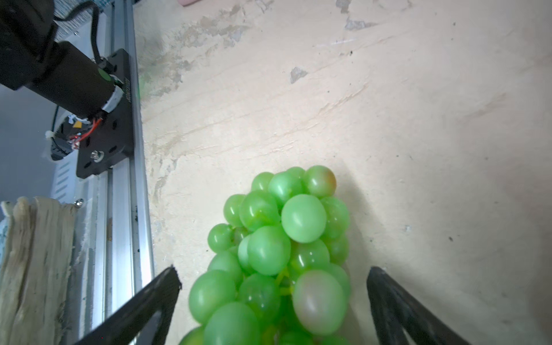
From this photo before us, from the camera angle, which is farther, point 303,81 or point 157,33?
point 157,33

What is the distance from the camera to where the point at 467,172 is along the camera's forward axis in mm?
114

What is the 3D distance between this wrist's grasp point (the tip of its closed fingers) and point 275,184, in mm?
44

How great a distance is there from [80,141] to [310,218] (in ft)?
0.970

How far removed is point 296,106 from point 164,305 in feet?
0.499

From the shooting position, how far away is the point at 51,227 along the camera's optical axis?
6.87 inches

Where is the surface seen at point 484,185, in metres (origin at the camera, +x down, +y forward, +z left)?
(0.008, 0.109, -0.119)

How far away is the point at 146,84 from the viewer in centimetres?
25.7

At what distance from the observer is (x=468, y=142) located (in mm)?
119

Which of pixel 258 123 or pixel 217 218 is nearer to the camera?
pixel 217 218

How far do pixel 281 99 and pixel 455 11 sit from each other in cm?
15.1

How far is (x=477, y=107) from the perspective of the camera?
0.408 ft

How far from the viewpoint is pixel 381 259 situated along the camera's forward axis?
11.1 cm

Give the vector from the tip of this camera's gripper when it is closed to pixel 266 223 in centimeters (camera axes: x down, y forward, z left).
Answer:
(-2.8, -0.9, 0.2)

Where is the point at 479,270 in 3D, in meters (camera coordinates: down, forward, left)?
(0.048, 0.097, -0.104)

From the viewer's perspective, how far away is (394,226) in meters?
0.115

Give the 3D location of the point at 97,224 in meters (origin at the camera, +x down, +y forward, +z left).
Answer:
(0.050, 0.189, 0.171)

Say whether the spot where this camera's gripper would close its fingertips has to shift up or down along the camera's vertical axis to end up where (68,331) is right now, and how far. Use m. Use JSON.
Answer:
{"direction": "down", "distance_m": 0.070}

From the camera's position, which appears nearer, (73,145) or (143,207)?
(143,207)

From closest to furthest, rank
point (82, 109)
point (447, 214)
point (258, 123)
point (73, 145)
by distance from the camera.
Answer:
point (447, 214) → point (258, 123) → point (82, 109) → point (73, 145)

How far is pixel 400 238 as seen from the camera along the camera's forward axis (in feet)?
0.367

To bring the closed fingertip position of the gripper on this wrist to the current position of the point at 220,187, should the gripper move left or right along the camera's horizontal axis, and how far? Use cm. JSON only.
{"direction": "left", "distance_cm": 4.3}

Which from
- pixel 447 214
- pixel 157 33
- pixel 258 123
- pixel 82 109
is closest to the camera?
pixel 447 214

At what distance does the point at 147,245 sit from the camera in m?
0.166

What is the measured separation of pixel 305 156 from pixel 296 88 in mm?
65

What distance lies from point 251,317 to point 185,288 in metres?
0.100

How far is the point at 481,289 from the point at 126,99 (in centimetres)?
35.3
